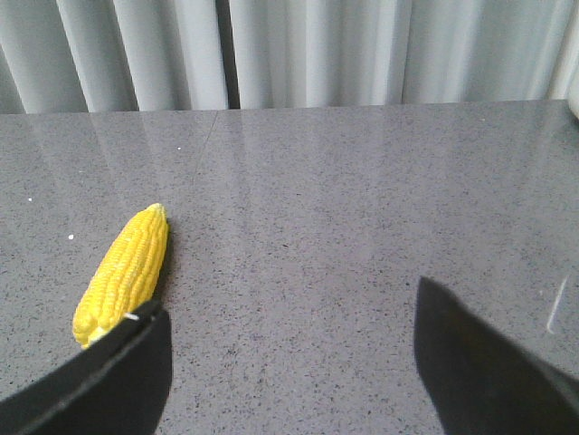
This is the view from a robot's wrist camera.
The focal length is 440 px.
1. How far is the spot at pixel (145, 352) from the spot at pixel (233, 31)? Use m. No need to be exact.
0.67 m.
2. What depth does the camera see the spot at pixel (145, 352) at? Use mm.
97 mm.
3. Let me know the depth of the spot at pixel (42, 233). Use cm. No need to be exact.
48 cm.
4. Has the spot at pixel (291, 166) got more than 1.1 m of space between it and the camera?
No.
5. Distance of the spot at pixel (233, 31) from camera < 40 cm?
No.
